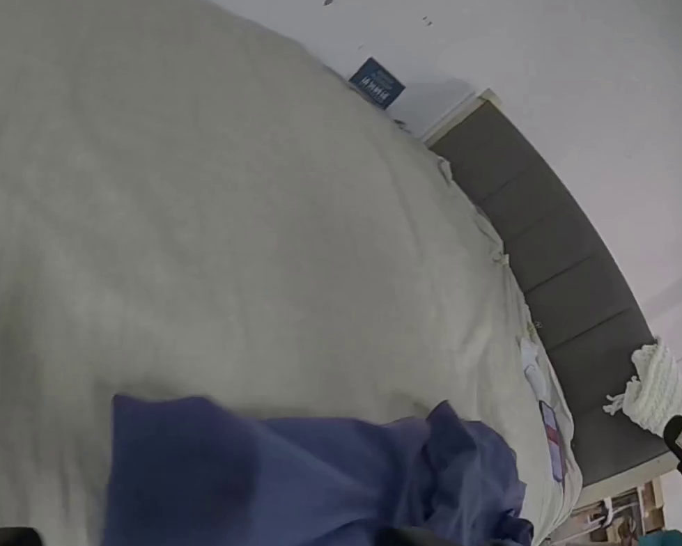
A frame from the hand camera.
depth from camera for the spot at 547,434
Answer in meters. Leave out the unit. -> 0.726
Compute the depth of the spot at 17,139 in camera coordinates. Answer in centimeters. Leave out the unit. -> 17.6
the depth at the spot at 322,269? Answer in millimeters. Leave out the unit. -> 347
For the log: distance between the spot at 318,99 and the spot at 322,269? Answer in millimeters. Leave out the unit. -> 476
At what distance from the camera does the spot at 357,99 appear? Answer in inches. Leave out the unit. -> 39.8
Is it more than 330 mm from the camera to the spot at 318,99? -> yes
